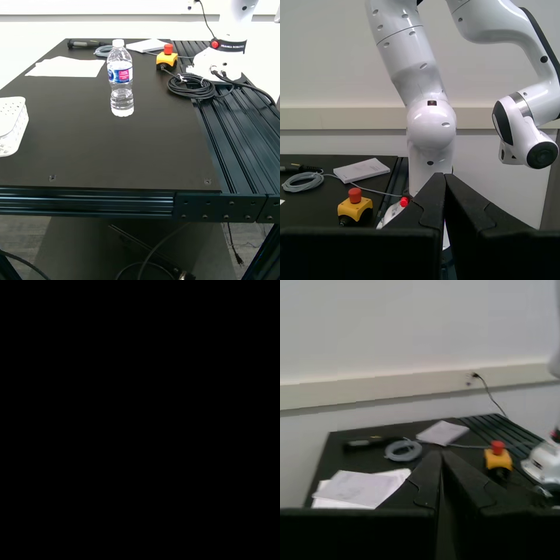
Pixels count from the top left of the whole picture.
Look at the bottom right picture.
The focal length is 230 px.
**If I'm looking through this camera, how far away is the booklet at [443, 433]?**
41 inches

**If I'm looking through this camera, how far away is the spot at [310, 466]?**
47 inches

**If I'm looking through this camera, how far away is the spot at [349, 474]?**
30 inches

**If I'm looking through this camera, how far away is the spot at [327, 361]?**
41 inches

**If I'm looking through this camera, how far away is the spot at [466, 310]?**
46 inches

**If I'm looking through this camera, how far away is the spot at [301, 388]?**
41 inches

